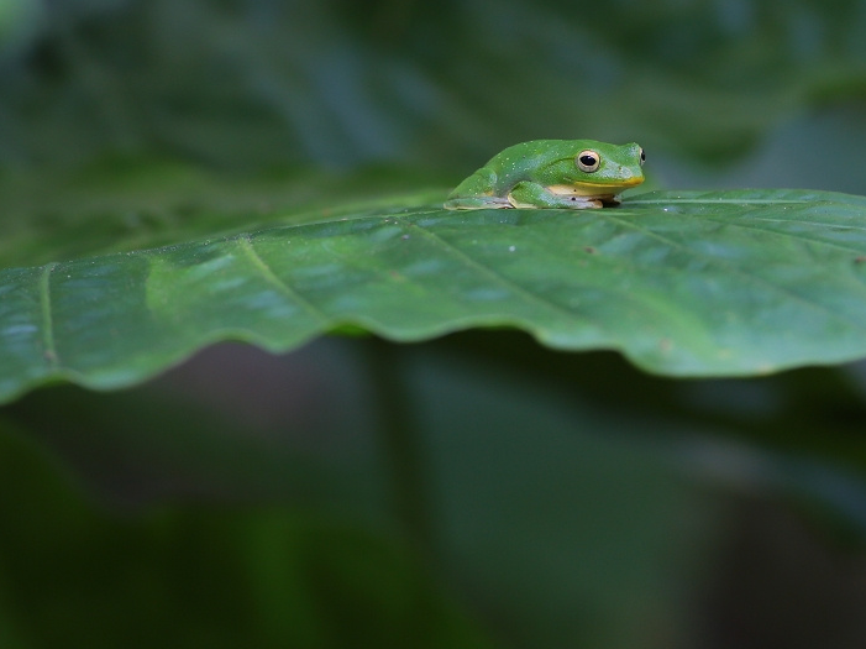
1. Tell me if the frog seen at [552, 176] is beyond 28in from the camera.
no
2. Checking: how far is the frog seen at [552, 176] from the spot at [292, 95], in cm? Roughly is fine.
9cm
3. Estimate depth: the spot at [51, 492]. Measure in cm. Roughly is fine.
34cm
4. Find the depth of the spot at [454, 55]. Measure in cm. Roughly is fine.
44cm
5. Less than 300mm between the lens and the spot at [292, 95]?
no
